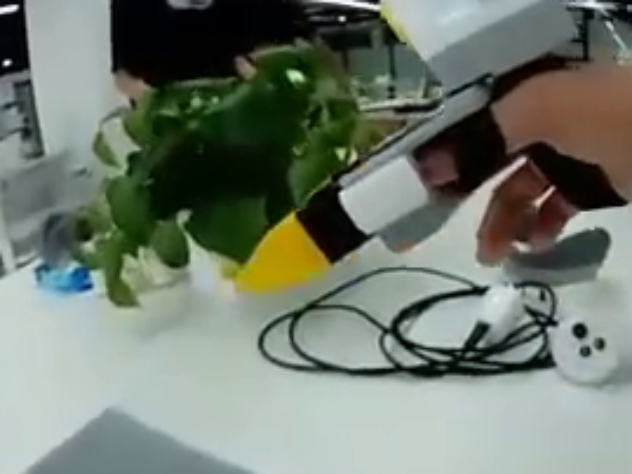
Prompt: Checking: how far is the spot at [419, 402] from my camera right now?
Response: Somewhere near 390 millimeters.

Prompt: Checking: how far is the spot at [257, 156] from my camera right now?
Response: Somewhere near 505 millimeters.

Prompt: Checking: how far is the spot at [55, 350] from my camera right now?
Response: Somewhere near 563 millimeters.

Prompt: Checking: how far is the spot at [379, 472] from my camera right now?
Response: Somewhere near 319 millimeters.

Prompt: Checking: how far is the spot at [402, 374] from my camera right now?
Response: Somewhere near 430 millimeters.

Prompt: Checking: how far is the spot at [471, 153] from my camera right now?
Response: Somewhere near 185 millimeters.

